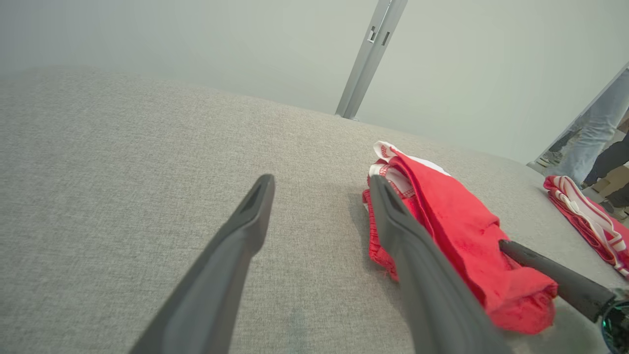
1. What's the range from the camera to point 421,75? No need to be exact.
0.74 m
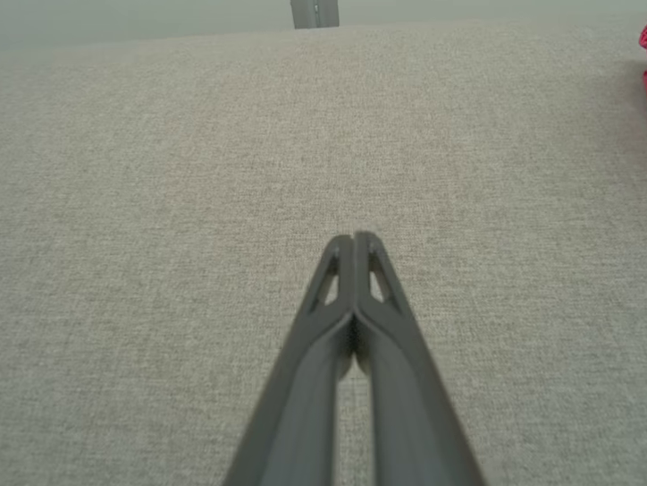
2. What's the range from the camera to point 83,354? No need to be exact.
0.18 m
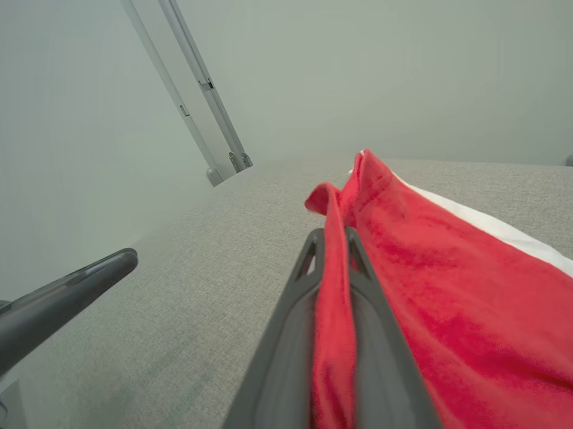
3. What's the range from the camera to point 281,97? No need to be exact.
0.85 m
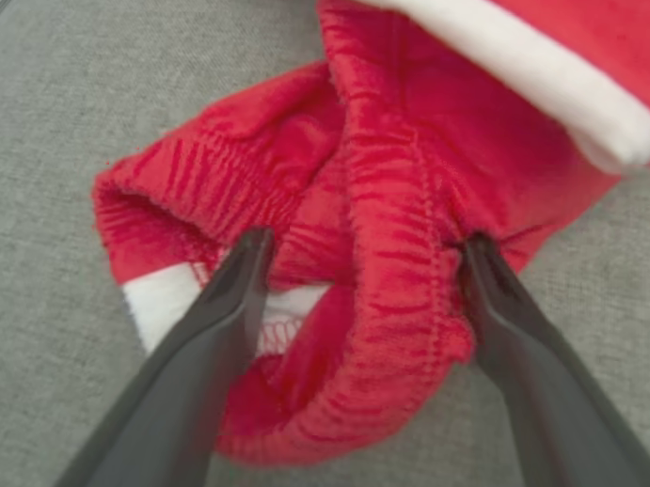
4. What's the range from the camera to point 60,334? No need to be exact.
0.10 m
